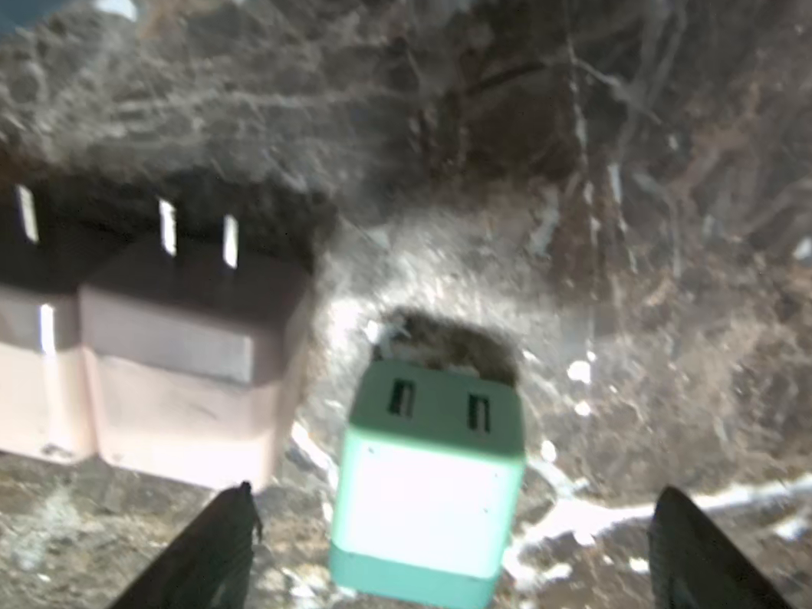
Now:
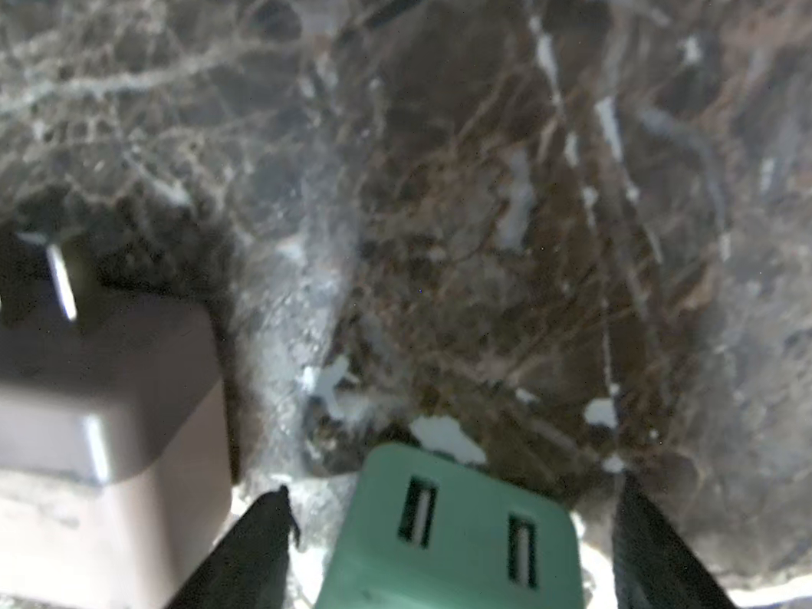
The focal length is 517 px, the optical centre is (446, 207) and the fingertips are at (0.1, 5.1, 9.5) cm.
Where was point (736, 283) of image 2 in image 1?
[680, 292]
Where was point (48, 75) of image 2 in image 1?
[215, 85]
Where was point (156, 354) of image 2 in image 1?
[288, 300]
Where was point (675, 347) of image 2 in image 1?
[635, 331]
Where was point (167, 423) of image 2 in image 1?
[289, 350]
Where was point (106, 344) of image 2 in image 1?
[252, 290]
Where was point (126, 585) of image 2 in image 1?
[239, 464]
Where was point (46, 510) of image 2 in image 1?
[197, 404]
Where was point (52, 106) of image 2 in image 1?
[213, 108]
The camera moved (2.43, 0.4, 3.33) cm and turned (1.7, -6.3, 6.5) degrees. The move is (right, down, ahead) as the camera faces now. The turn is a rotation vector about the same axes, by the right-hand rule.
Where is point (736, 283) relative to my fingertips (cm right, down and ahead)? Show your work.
In image 1: (680, 292)
Lens distortion: small
Without the rotation = (680, 292) rotated by (-1.7, 6.3, -6.5) degrees = (763, 281)
Shift in x = 763 − 736 = 27 px
Pixels from centre = 763 − 446 = 317 px
Depth = (focal length × move right − pixels from centre × move ahead) ÷ shift = (517 × 2.43 − 317 × 3.33) ÷ 27 = (1256.31 − 1055.61) ÷ 27 = 200.7 ÷ 27 = 7.4 cm
Right of the camera = (x − centre x) × depth ÷ focal length = (736 − 446) × 7.4 ÷ 517 = 4.2 cm
Down from the camera = (y − centre y) × depth ÷ focal length = (283 − 207) × 7.4 ÷ 517 = 1.1 cm
Offset = (right, down, depth) − fingertips = (4.2, 1.1, 7.4) − (0.1, 5.1, 9.5) = (4.1, -4.0, -2.1) cm
Between the fingers? no
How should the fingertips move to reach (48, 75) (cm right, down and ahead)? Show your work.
In image 1: (215, 85)
Lens distortion: small
Without the rotation = (215, 85) rotated by (-1.7, 6.3, -6.5) degrees = (271, 128)
Shift in x = 271 − 48 = 223 px
Pixels from centre = 271 − 446 = -175 px
Depth = (focal length × move right − pixels from centre × move ahead) ÷ shift = (517 × 2.43 − (-175) × 3.33) ÷ 223 = (1256.31 − (-582.75)) ÷ 223 = 1839.06 ÷ 223 = 8.2 cm
Right of the camera = (x − centre x) × depth ÷ focal length = (48 − 446) × 8.2 ÷ 517 = -6.3 cm
Down from the camera = (y − centre y) × depth ÷ focal length = (75 − 207) × 8.2 ÷ 517 = -2.1 cm
Offset = (right, down, depth) − fingertips = (-6.3, -2.1, 8.2) − (0.1, 5.1, 9.5) = (-6.4, -7.2, -1.3) cm
Between the fingers? no
